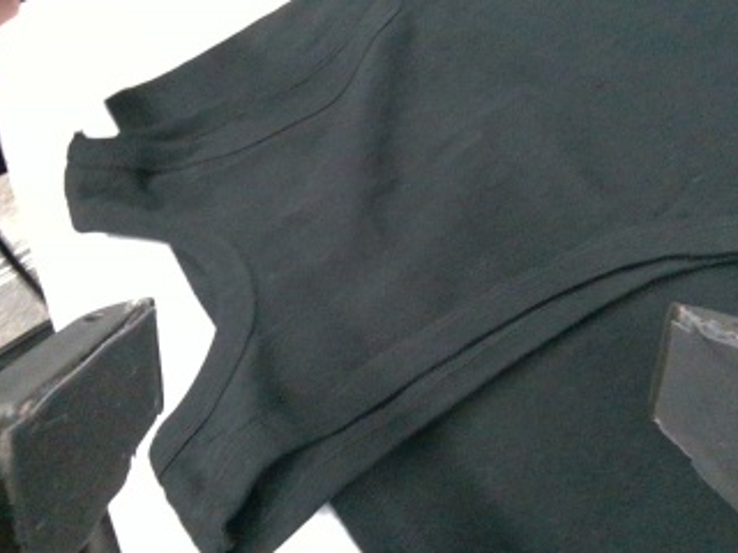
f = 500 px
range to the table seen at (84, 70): 342 mm
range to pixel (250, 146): 263 mm
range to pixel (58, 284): 236 mm
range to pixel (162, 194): 254 mm
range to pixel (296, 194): 240 mm
